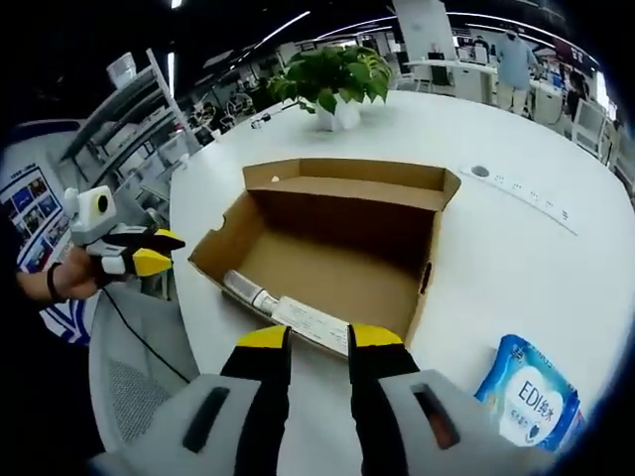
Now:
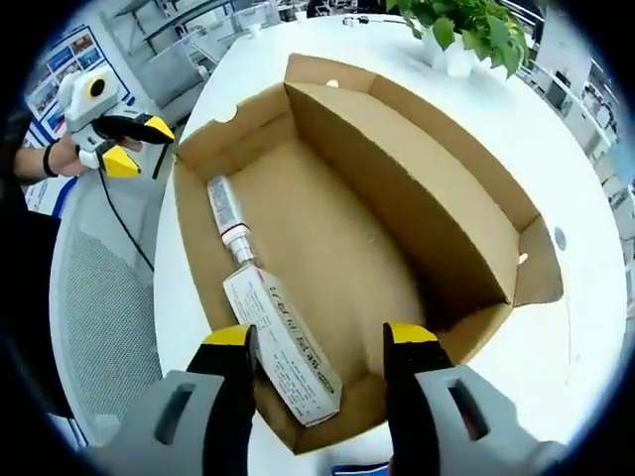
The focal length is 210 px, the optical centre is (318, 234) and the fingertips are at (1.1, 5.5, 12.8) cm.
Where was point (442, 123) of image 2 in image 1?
[361, 166]
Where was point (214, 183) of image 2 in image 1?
[229, 275]
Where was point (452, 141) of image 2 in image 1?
[374, 173]
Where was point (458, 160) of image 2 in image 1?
[382, 182]
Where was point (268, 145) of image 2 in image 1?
[253, 238]
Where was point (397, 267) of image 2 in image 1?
[375, 265]
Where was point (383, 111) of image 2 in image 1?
[317, 181]
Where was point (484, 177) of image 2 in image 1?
[402, 179]
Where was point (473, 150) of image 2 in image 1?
[385, 169]
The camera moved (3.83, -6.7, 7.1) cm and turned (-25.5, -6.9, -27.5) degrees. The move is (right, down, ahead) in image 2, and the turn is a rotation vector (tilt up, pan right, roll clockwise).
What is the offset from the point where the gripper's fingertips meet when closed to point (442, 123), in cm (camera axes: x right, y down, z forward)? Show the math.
In image 1: (361, 166)
Lens distortion: too large to triangulate
Estimated depth ≈ 19.8 cm
Right of the camera ≈ 15.2 cm
Down from the camera ≈ -13.7 cm
Offset = (right, down, depth) − fingertips = (15.2, -13.7, 19.8) − (1.1, 5.5, 12.8) = (14.1, -19.2, 7.0) cm
Is that point where the fingertips would close? no
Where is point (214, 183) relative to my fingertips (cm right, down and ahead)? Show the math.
In image 1: (229, 275)
Lens distortion: significant, but it mostly cancels in the depth
Corrected for the turn = (229, 275) rotated by (25.5, 6.9, 27.5) degrees = (267, 143)
Shift in x = 267 − 214 = 53 px
Pixels from centre = 267 − 318 = -51 px
Depth = (focal length × move right − pixels from centre × move ahead) / shift = (210 × 3.83 − (-51) × 7.1) / 53 = (804.3 − (-362.1)) / 53 = 1166.4 / 53 = 22.0 cm
Right of the camera ≈ -12.1 cm
Down from the camera ≈ -6.0 cm
Offset = (right, down, depth) − fingertips = (-12.1, -6.0, 22.0) − (1.1, 5.5, 12.8) = (-13.2, -11.5, 9.2) cm
Is that point where the fingertips would close? no
